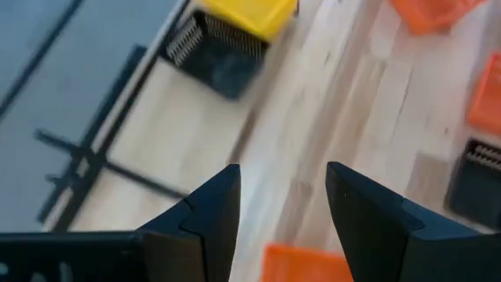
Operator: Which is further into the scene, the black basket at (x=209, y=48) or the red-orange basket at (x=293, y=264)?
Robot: the black basket
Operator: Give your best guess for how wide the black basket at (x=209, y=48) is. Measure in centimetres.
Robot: 10.9 centimetres
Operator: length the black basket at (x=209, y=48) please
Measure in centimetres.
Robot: 15.6 centimetres
